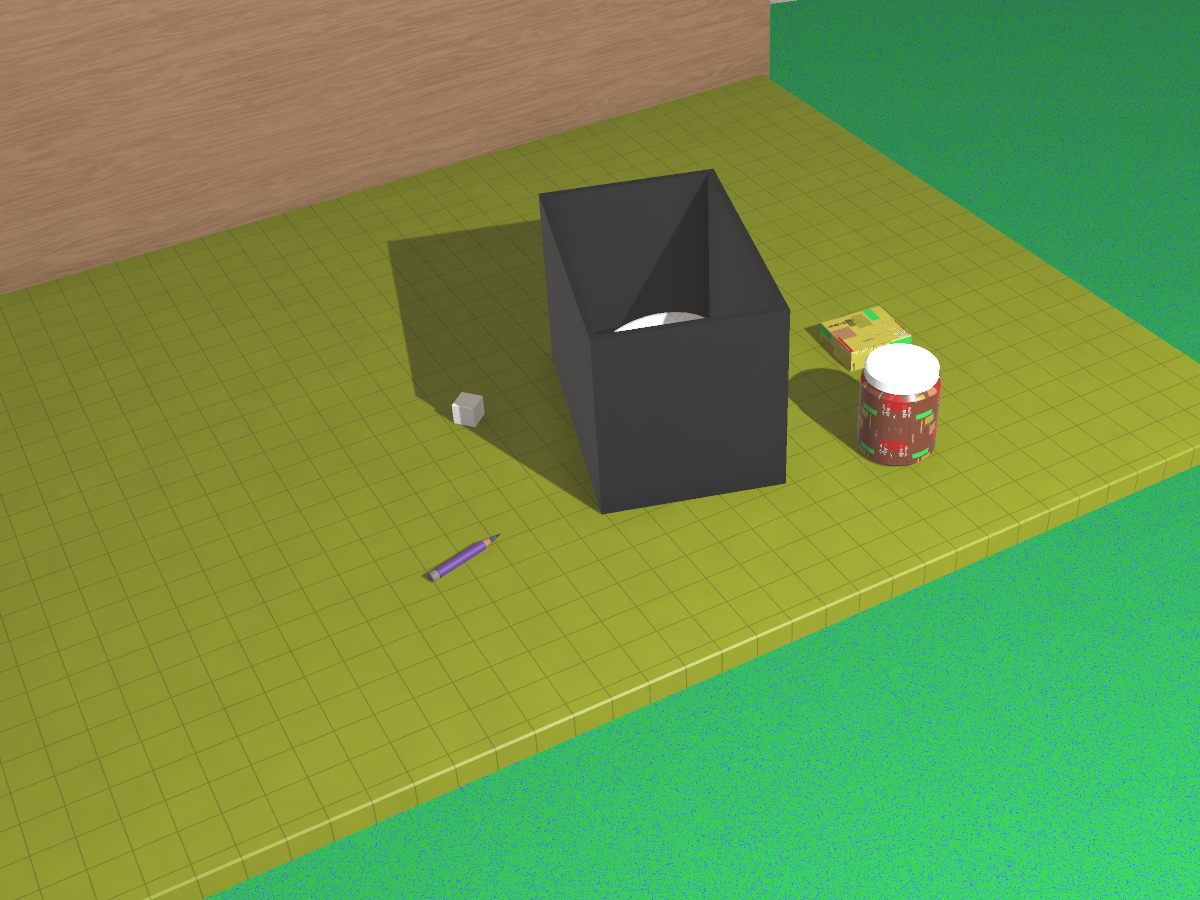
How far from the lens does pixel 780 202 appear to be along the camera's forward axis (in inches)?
85.33

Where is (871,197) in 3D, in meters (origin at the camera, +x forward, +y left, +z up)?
(2.165, -0.368, 0.342)

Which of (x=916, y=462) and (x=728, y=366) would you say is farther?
(x=916, y=462)

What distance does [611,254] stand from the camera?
182.7 cm

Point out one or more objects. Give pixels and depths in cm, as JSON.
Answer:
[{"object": "pen", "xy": [460, 559], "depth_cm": 161.6}, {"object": "box", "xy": [861, 335], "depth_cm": 186.0}]

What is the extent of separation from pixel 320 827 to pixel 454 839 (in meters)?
0.976

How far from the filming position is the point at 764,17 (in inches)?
95.53

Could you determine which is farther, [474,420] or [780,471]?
[474,420]

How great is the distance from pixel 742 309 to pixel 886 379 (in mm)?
180

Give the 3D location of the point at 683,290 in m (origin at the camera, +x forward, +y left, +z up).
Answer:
(1.876, -0.098, 0.187)

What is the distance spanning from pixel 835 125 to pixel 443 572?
1070 millimetres

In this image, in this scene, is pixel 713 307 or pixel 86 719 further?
pixel 713 307

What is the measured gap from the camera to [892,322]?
1.878 metres

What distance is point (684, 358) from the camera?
157.2 centimetres

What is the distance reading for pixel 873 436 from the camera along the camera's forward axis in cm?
169.4

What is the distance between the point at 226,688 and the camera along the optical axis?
150.3 cm

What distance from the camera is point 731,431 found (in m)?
1.640

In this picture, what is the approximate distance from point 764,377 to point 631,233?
11.85 inches
